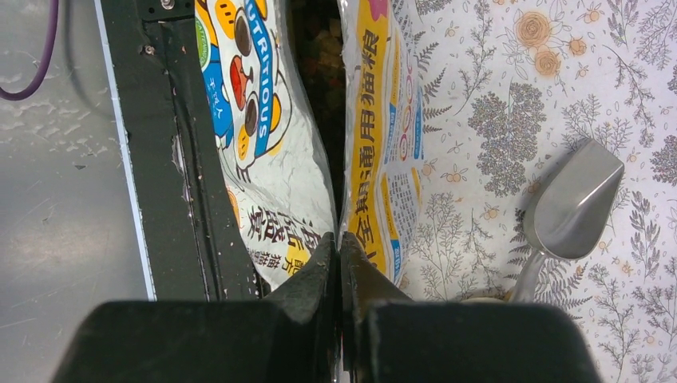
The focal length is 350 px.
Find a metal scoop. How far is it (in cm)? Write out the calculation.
Location: (571, 203)
Edge pixels: (526, 210), (599, 239)
Size in pixels = sqrt((599 - 526)^2 + (239 - 210)^2) = 79 px
Physical size ≈ 8.4 cm
Depth = focal length * physical size / size in pixels = 350 * 8.4 / 79 = 37.2 cm
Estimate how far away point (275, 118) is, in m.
0.175
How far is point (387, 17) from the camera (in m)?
0.169
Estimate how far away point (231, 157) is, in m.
0.236
